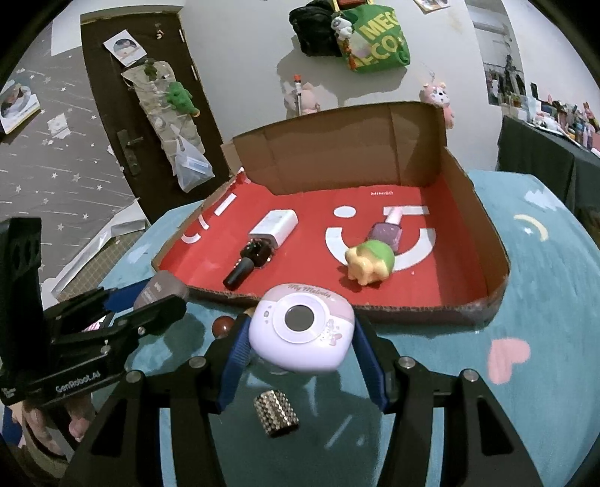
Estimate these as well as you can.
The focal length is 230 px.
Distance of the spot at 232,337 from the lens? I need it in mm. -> 94 mm
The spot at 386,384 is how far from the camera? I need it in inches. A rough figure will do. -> 3 in
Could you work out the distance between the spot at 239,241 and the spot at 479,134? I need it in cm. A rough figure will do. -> 138 cm
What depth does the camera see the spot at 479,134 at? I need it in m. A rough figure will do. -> 0.85 m
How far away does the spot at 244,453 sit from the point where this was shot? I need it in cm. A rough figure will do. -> 12 cm
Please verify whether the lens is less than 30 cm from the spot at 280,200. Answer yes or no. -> No
